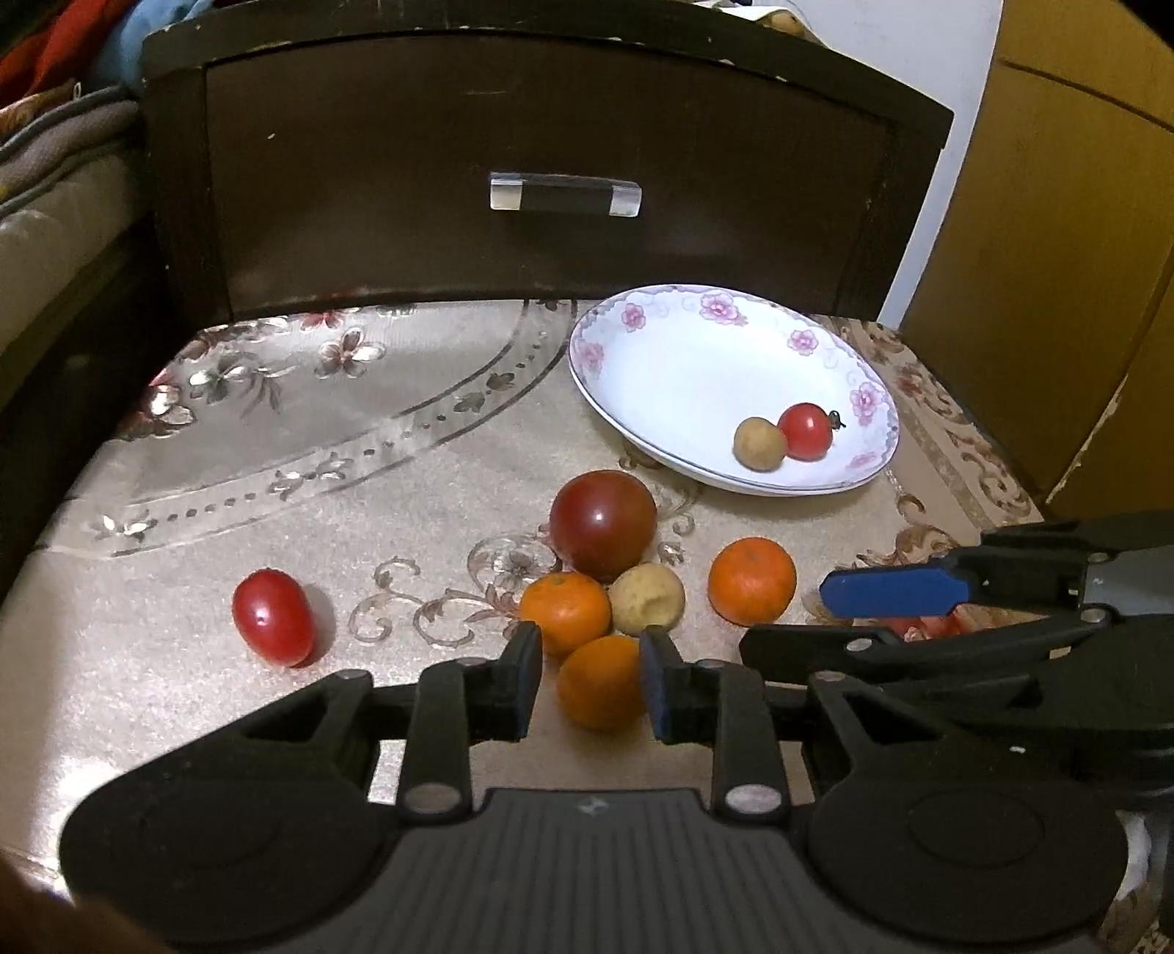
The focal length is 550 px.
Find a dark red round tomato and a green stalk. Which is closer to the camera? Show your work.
Dark red round tomato: at (604, 523), depth ~ 19.4 cm
Green stalk: at (836, 420), depth ~ 25.5 cm
Compare the depths: 19.4 < 25.5
Answer: dark red round tomato
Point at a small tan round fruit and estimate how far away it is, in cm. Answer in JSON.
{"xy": [760, 442], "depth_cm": 24.5}
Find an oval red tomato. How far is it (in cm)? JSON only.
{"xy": [272, 618], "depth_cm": 15.8}
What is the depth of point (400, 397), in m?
0.275
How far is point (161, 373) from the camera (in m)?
0.261
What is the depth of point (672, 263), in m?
0.341
